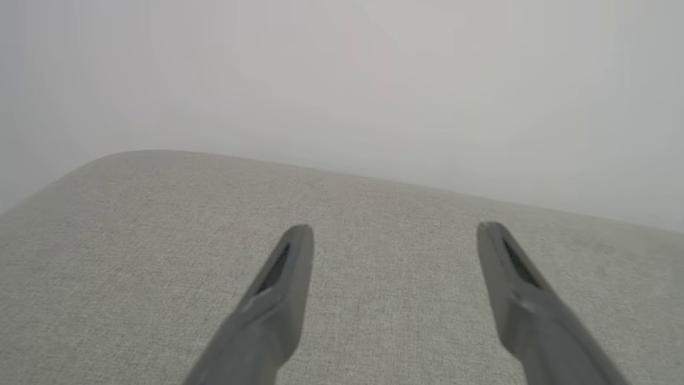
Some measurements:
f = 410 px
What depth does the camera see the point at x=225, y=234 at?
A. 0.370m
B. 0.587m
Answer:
A
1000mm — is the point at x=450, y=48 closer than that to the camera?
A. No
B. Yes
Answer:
B
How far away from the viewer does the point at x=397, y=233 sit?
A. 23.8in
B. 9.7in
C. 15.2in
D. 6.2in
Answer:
C
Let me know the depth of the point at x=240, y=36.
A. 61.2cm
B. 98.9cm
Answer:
A
